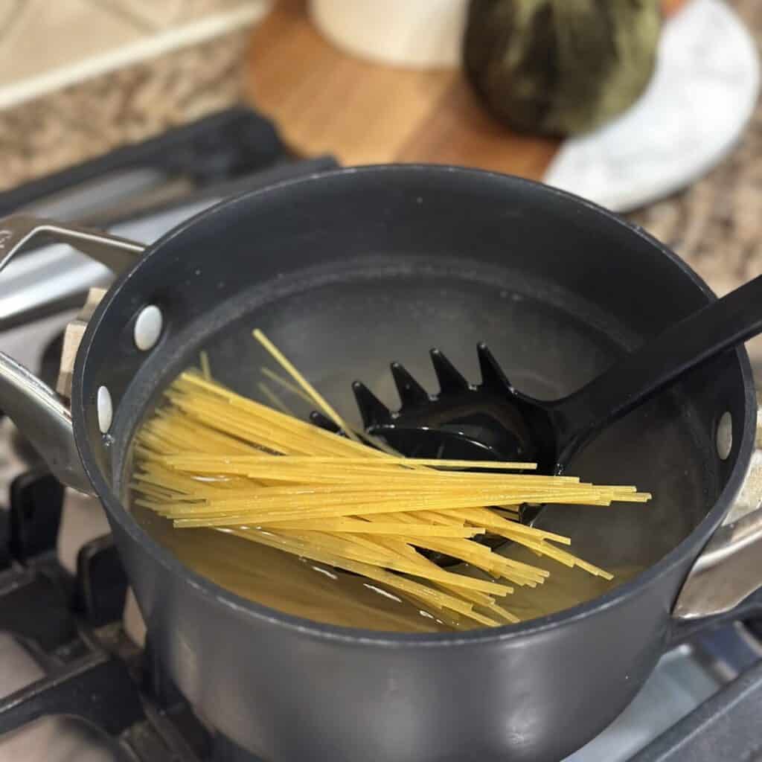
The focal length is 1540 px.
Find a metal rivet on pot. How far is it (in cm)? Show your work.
Pixel: (104, 409)
Edge pixels: (103, 386), (105, 433)
Size in pixels = √((105 - 103)² + (433 - 386)²) = 47 px
True size ≈ 1.9 cm
Depth = focal length × true size / size in pixels = 1540 × 1.9 / 47 = 62.3 cm
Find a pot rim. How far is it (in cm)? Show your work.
Pixel: (378, 635)
Edge pixels: (76, 438), (743, 475)
Size in pixels = √((743 - 76)² + (475 - 438)²) = 668 px
True size ≈ 22.2 cm
Depth = focal length × true size / size in pixels = 1540 × 22.2 / 668 = 51.2 cm
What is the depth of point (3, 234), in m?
0.602
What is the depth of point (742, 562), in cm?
56.3
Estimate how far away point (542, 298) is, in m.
0.683
